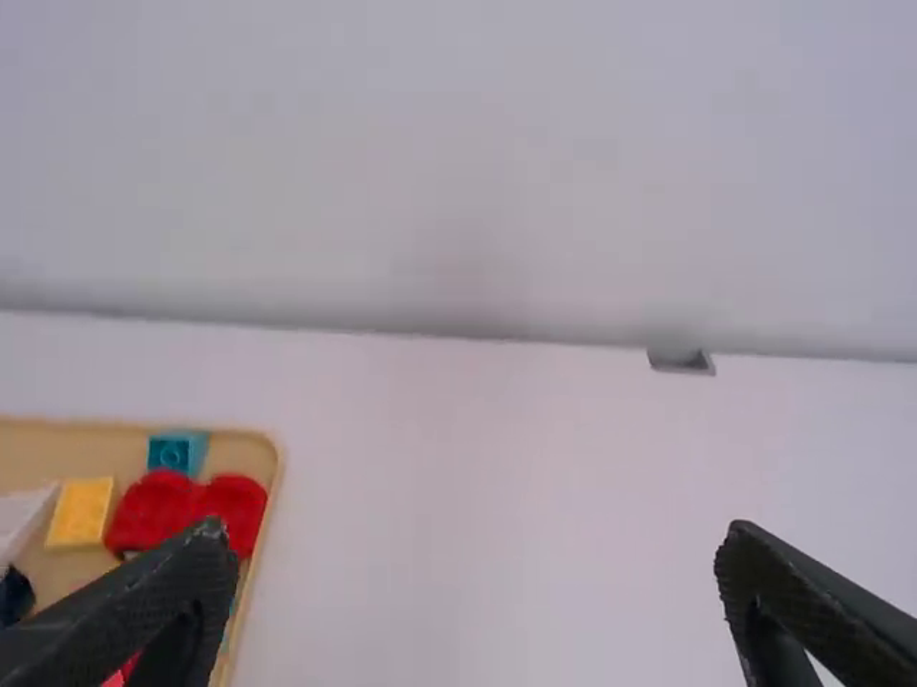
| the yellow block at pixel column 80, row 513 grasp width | 3.7 cm |
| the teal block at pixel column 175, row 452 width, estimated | 2.8 cm |
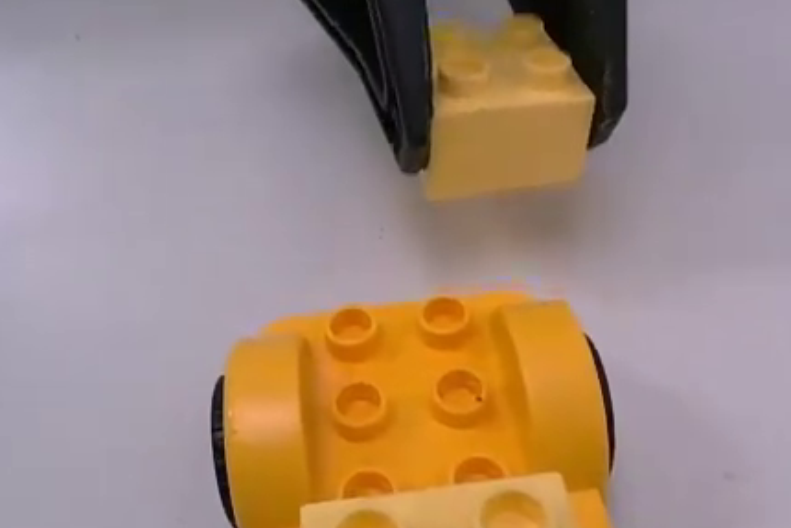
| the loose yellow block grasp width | 3.0 cm |
